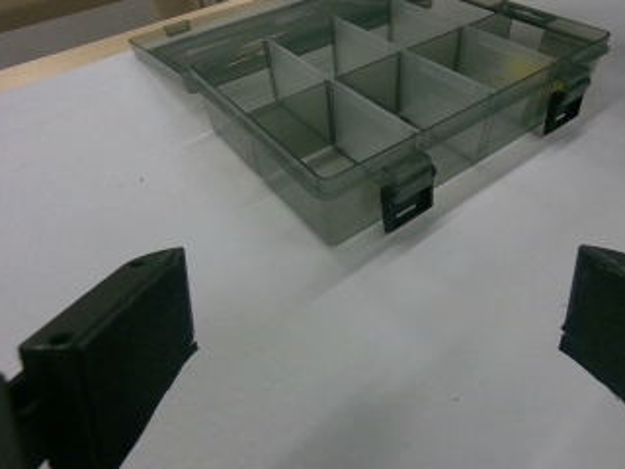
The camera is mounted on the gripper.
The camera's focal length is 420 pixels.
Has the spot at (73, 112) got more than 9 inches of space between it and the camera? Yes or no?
yes
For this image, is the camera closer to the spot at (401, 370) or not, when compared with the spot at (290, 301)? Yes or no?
yes
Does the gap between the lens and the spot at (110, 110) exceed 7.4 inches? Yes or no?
yes
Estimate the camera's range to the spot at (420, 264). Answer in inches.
approximately 7.1 inches
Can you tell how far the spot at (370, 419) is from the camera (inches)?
approximately 5.5 inches
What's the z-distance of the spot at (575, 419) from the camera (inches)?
approximately 5.2 inches
